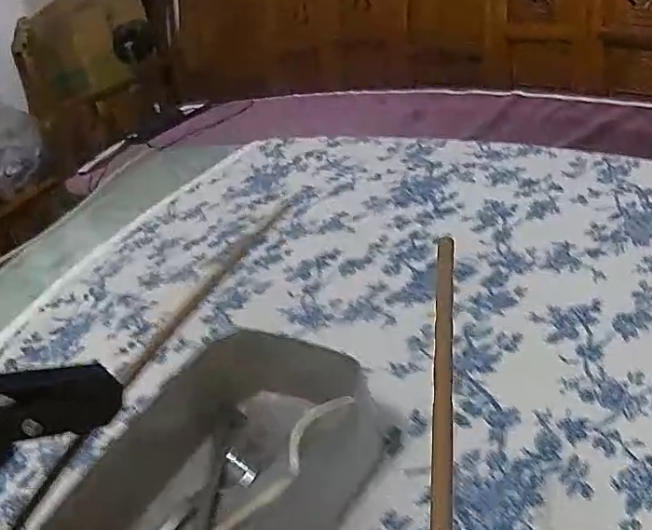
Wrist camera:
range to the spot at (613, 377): 30.1 centimeters
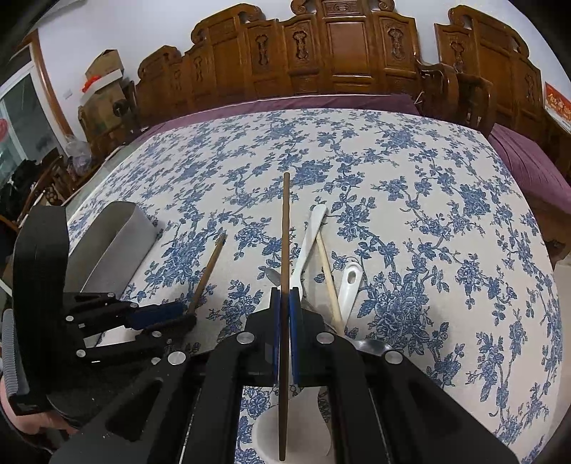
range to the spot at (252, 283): 19.7 centimeters
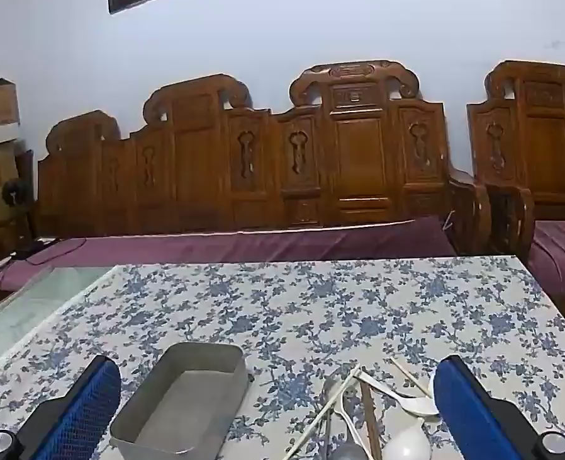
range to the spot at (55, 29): 169.5 centimeters
